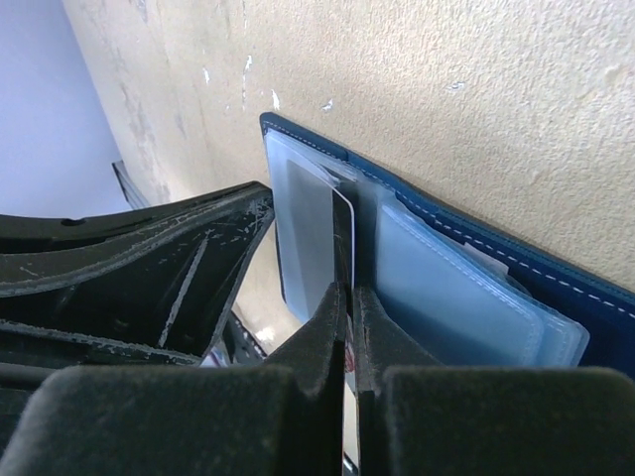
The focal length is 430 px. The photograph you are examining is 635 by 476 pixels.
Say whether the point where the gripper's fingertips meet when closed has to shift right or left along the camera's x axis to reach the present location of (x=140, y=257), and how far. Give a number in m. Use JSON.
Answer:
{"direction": "left", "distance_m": 0.078}

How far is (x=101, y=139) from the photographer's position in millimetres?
656

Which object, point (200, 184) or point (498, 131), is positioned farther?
point (200, 184)

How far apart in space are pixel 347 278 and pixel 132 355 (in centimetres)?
9.0

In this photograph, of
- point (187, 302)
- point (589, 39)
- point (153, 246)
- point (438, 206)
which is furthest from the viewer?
point (187, 302)

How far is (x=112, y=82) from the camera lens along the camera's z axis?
44.6 cm

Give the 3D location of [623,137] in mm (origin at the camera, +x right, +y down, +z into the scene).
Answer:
(52, -17, 69)

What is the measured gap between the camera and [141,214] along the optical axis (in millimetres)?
183

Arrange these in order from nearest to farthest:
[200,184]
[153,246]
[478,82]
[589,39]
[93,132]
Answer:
1. [589,39]
2. [478,82]
3. [153,246]
4. [200,184]
5. [93,132]

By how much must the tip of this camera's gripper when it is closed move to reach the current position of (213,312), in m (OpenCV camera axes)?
(-0.058, 0.016, 0.048)

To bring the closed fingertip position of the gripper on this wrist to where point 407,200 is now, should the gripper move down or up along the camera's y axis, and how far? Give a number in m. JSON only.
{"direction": "up", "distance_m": 0.028}

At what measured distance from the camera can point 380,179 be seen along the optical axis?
0.129 meters

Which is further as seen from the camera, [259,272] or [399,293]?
[259,272]

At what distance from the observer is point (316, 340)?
0.092 m

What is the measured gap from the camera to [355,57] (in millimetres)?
121

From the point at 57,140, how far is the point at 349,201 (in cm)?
62.2

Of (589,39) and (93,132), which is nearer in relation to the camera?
(589,39)

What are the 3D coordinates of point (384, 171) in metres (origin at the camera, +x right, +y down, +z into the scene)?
(0.020, -0.020, 0.127)

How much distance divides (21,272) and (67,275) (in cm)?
1.3

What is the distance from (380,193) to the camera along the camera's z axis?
0.127 meters

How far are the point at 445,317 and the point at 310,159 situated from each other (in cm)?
7.3

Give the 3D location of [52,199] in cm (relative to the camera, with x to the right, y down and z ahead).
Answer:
(-38.3, -5.5, 65.7)

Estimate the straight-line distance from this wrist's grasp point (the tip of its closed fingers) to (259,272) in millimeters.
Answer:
143

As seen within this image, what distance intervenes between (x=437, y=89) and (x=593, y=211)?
0.045 meters

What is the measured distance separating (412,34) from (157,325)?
146mm

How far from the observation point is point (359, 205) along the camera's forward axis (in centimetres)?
13.7

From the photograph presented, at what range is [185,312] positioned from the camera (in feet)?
0.620
